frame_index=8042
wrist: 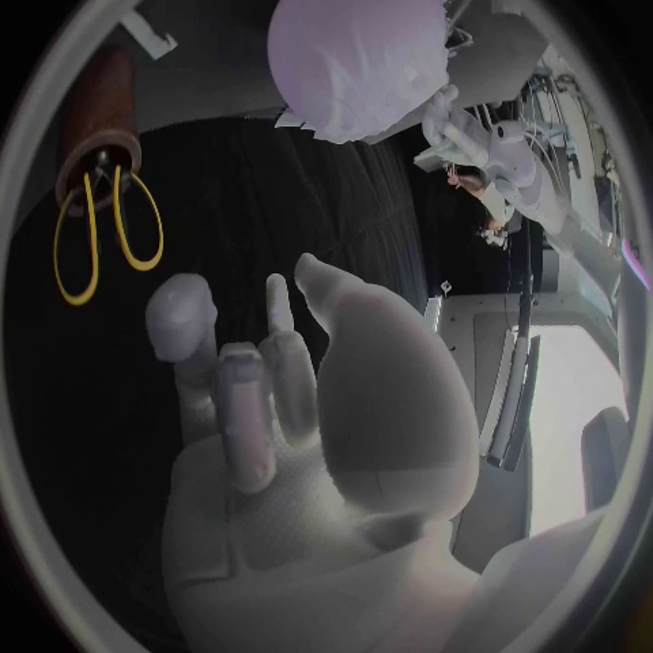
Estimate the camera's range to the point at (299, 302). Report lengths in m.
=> 0.746 metres.
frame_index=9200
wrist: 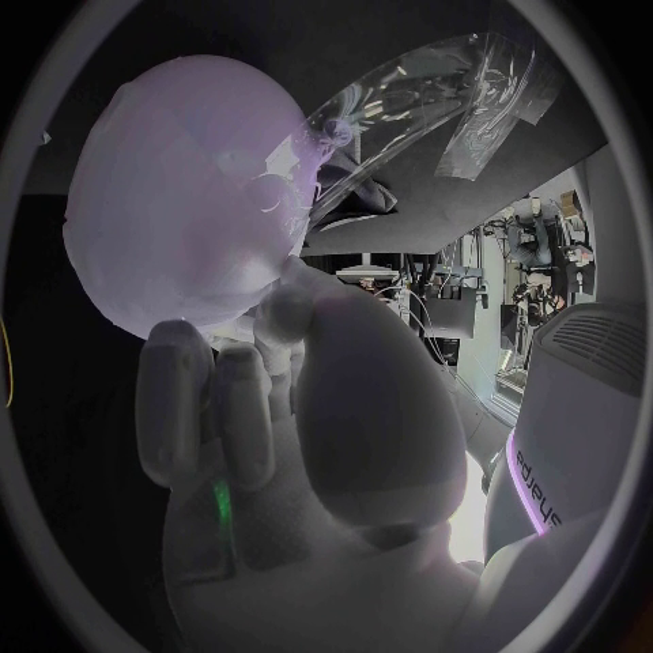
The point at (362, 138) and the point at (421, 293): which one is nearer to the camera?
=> The point at (362, 138).
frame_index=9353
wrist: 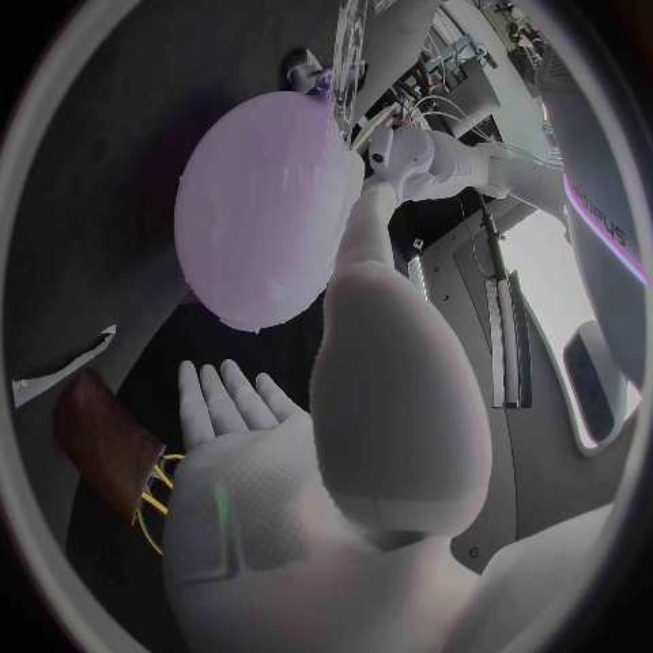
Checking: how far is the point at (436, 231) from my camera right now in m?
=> 2.330 metres.
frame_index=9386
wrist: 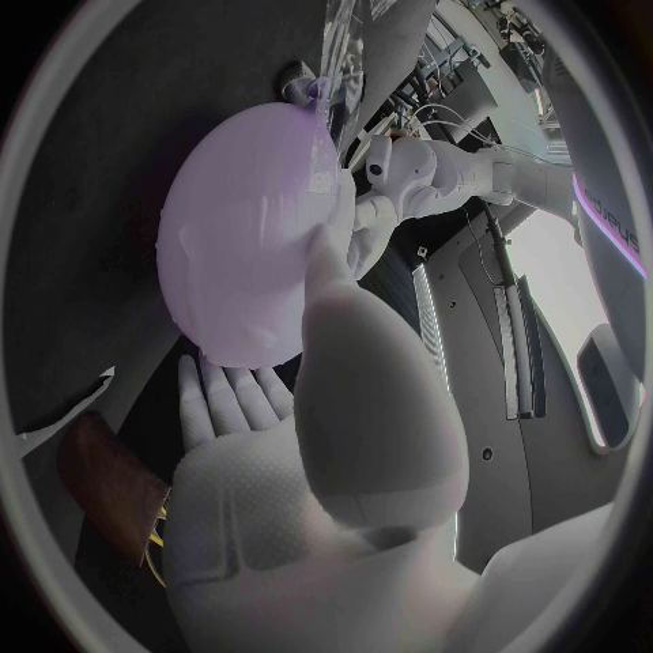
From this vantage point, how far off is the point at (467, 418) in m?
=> 1.083 metres.
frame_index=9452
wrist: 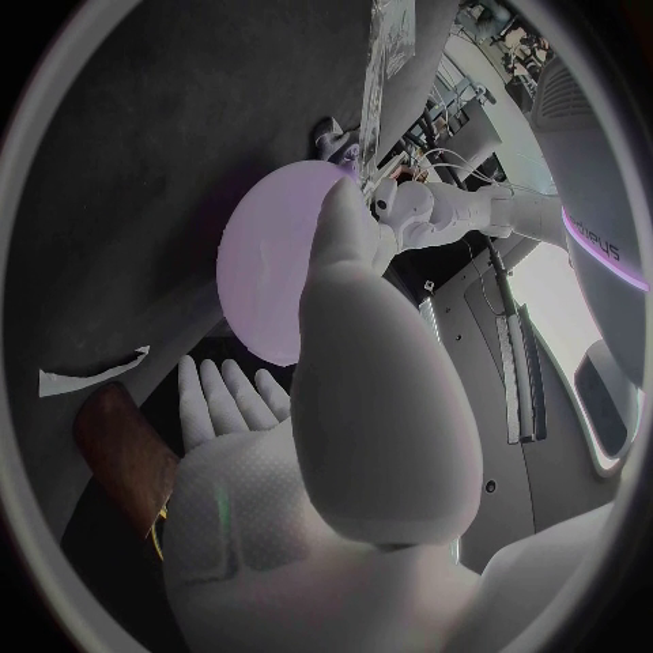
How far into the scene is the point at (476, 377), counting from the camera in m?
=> 1.293 metres.
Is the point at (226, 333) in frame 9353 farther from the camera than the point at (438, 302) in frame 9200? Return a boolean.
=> False
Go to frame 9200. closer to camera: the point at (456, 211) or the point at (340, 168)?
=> The point at (340, 168).
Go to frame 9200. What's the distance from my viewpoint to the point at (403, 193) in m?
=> 0.239 metres.
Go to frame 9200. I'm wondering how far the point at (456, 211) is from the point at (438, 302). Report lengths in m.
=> 1.214 metres.
